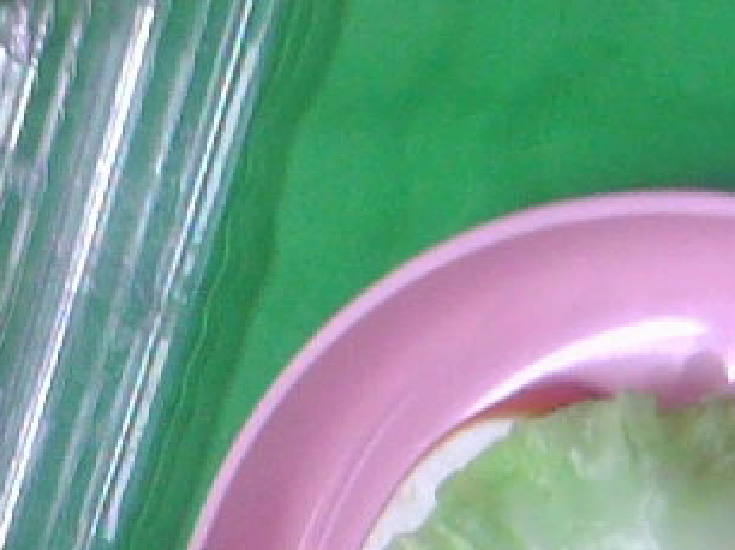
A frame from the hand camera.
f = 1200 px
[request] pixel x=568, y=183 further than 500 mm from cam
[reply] Nope
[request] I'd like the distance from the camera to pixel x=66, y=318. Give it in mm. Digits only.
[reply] 302
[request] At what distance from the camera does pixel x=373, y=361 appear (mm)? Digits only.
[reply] 232
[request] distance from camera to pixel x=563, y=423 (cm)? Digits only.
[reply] 21.1
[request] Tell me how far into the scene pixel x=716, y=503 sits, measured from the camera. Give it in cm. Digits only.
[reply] 19.3
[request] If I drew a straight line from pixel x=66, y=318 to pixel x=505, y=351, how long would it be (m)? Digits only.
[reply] 0.125
